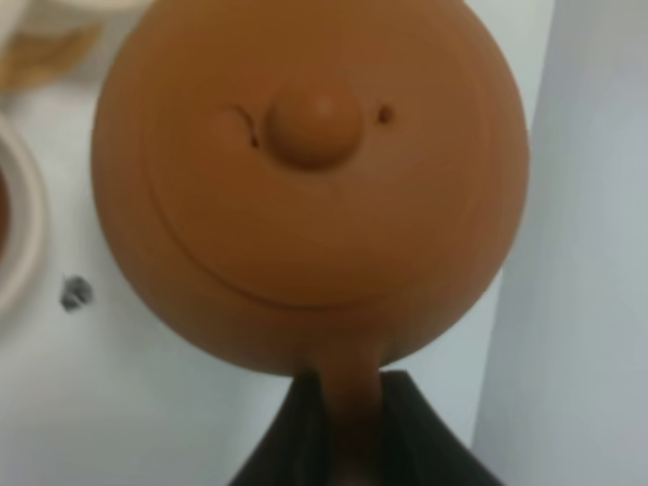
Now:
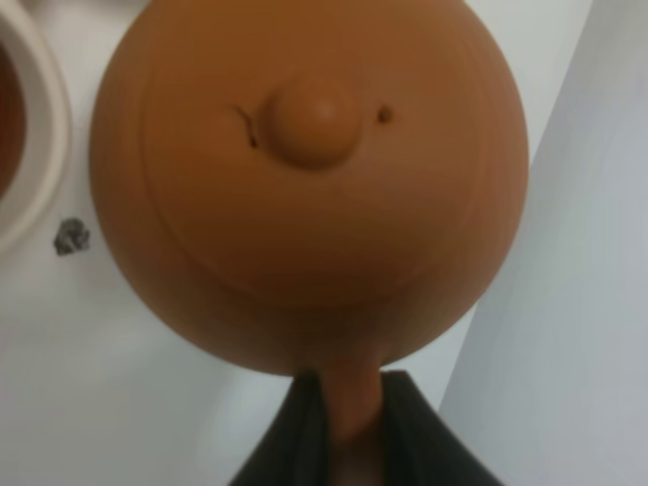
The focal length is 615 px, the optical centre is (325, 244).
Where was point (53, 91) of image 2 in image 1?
[24, 164]
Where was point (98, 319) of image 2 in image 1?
[113, 364]
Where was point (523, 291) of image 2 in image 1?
[541, 284]
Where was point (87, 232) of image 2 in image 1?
[90, 287]
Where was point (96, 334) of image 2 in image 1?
[113, 379]
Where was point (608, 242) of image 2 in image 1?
[614, 222]
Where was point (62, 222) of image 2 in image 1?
[65, 281]
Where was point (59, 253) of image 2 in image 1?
[66, 310]
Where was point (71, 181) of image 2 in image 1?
[67, 244]
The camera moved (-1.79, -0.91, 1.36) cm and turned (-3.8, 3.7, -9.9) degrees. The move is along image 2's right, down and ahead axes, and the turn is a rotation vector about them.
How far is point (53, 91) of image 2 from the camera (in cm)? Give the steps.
Same point in image 1: (24, 164)
Lens distortion: small
Without the rotation = (24, 164) rotated by (3.8, -3.7, 9.9) degrees = (-8, 62)
Parallax in x = -8 - 53 = -61 px
Pixels from centre = -8 - 325 = -333 px
Depth = (focal length * move right - pixels from centre * move ahead) / parallax = (615 * (-1.79) - (-333) * 1.36) / (-61) = (-1100.85 - (-452.88)) / (-61) = -647.97 / (-61) = 10.6 cm
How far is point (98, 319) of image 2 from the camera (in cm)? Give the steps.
Same point in image 1: (113, 364)
Lens distortion: small
Without the rotation = (113, 364) rotated by (3.8, -3.7, 9.9) degrees = (55, 283)
Parallax in x = 55 - 98 = -43 px
Pixels from centre = 55 - 325 = -270 px
Depth = (focal length * move right - pixels from centre * move ahead) / parallax = (615 * (-1.79) - (-270) * 1.36) / (-43) = (-1100.85 - (-367.2)) / (-43) = -733.65 / (-43) = 17.1 cm
